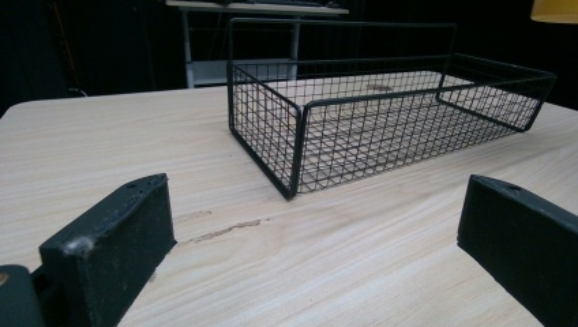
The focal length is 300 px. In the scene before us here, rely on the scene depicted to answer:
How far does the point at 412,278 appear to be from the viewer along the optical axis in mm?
180

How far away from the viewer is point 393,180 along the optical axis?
274 millimetres

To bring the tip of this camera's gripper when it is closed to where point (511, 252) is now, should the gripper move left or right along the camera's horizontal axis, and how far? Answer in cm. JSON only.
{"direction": "right", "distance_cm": 4.1}

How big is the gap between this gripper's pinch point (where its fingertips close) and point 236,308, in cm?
9.0

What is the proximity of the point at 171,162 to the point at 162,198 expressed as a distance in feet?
0.708

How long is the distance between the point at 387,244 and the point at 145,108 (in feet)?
1.146

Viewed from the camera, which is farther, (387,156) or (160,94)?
(160,94)

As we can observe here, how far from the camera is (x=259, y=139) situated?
12.25 inches

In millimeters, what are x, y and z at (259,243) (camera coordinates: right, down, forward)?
(-20, 53, 198)

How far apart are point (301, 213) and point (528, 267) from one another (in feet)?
0.557

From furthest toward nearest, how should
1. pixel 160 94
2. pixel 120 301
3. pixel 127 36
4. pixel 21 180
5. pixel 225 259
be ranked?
pixel 127 36, pixel 160 94, pixel 21 180, pixel 225 259, pixel 120 301

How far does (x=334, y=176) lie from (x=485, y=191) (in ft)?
0.649

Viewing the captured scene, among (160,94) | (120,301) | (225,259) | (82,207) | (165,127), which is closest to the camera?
(120,301)

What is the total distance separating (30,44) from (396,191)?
1368 millimetres

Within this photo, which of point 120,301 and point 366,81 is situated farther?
point 366,81

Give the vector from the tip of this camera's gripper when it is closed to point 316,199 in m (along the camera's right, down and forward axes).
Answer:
(0.013, 0.022, 0.130)

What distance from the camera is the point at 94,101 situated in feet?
1.341

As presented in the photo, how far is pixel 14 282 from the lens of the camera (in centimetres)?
4.6

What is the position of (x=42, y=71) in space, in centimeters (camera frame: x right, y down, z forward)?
(-92.8, -34.8, 110.6)

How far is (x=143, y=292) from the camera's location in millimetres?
162

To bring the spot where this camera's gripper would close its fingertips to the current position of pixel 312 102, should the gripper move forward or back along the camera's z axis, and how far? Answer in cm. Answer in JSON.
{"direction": "forward", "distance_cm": 8.8}

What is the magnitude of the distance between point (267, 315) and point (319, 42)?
1.815m

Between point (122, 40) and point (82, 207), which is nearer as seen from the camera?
point (82, 207)

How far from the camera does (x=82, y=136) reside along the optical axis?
0.316 m

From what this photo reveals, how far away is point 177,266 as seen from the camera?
0.178 metres

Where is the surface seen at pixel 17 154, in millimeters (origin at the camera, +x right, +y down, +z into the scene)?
(-256, -9, 277)

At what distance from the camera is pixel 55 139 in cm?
30.7
